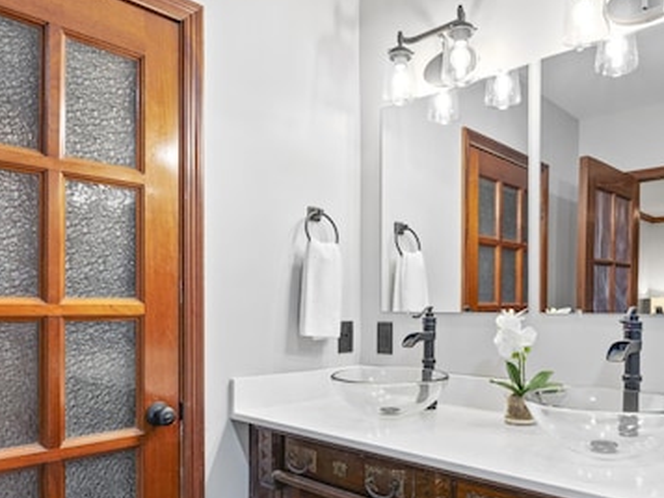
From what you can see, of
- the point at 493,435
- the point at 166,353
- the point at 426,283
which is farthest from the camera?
the point at 426,283

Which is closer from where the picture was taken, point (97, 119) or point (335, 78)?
point (97, 119)

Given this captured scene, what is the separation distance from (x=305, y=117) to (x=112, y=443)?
1184 millimetres

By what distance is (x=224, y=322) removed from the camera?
1757mm

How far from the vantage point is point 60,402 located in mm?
1443

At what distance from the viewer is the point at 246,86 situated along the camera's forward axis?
1.88 meters

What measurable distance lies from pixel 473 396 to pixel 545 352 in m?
0.29

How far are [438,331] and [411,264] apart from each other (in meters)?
0.25

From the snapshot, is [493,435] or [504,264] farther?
[504,264]

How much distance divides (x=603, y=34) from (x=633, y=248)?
0.60m

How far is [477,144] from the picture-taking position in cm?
187

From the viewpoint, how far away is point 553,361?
160 cm

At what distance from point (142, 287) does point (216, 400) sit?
40 centimetres

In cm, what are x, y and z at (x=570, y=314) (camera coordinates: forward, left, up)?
(157, -69, -19)

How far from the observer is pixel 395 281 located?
204 cm

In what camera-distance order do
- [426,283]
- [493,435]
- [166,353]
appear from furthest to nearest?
[426,283] > [166,353] > [493,435]

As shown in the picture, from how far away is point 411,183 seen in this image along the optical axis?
204 centimetres

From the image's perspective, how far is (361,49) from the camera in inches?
88.6

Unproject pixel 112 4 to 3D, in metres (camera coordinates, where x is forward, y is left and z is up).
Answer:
(1.62, 0.55, 0.62)

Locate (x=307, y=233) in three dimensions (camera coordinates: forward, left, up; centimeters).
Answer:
(199, 7, 5)

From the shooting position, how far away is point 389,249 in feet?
6.80

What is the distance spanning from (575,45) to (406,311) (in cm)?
99
